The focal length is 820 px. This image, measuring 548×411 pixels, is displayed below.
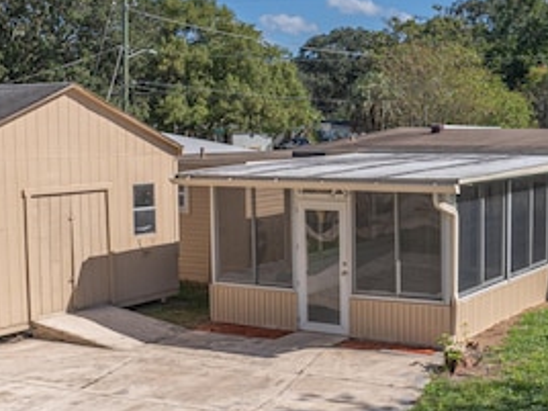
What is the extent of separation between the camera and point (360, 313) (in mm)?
10572

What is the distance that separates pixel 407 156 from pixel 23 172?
6.02 metres

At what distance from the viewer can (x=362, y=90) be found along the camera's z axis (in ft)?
109

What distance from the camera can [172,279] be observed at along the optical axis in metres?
14.2

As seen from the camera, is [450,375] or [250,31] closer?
[450,375]

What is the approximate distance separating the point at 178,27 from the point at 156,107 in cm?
442

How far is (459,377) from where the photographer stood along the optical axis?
28.3 ft

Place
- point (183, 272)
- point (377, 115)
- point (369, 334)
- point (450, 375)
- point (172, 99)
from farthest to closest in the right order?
point (172, 99)
point (377, 115)
point (183, 272)
point (369, 334)
point (450, 375)

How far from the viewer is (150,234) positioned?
1395cm

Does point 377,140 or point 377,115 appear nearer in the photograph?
point 377,140

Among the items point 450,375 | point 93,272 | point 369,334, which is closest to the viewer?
point 450,375

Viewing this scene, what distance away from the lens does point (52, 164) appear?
1229 centimetres

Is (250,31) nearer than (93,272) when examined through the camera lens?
No

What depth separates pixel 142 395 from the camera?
8895 millimetres

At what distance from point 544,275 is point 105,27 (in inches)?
1163

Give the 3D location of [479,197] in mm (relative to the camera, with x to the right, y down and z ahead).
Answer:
(2649, -110, 10394)

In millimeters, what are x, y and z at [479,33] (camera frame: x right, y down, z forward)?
(12120, -10207, 47706)

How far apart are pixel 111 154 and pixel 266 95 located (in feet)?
94.3

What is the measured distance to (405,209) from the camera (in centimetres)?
1018

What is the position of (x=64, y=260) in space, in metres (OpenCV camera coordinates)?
(-2.92, 0.80, 12.47)

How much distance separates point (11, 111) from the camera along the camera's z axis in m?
11.9

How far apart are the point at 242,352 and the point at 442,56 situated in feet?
78.8

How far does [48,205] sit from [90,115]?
1570 mm
